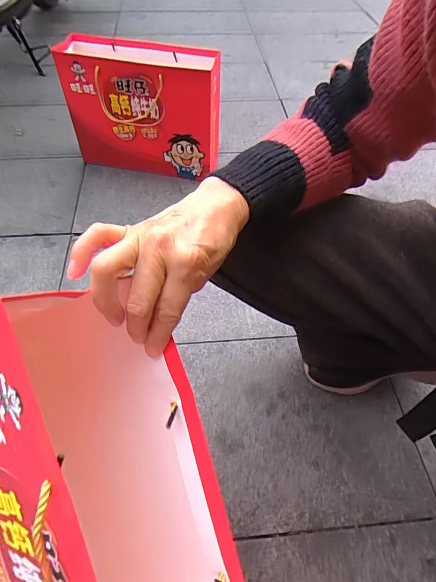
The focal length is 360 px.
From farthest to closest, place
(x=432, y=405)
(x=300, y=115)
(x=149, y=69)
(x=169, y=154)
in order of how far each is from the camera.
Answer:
(x=169, y=154) > (x=149, y=69) > (x=432, y=405) > (x=300, y=115)

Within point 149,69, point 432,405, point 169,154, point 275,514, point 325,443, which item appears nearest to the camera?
point 432,405

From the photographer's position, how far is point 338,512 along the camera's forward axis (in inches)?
20.02

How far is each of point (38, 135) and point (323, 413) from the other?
1.061m

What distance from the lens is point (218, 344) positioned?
66.6 centimetres

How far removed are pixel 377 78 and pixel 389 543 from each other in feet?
1.813

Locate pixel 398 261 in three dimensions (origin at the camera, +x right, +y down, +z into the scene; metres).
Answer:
(0.187, -0.031, 0.377)

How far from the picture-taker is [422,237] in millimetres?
388

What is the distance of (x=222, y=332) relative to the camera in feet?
2.235

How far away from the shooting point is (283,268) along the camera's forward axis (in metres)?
0.382

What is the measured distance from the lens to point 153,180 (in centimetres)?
93.3

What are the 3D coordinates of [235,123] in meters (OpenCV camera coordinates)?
(0.054, -0.521, 1.136)

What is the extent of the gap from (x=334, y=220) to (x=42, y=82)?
50.86 inches

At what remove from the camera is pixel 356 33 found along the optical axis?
5.059 feet

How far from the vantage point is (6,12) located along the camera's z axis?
3.693 feet

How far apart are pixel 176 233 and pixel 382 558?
20.22 inches

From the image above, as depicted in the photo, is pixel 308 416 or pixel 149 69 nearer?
pixel 308 416

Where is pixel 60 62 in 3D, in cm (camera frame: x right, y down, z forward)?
(-34.0, -49.4, 78.6)

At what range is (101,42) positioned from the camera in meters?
0.828

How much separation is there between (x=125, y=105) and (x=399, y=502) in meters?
0.919

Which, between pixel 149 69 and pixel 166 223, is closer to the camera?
pixel 166 223

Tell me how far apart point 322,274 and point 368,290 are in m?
0.050

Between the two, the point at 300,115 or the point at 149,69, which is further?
the point at 149,69
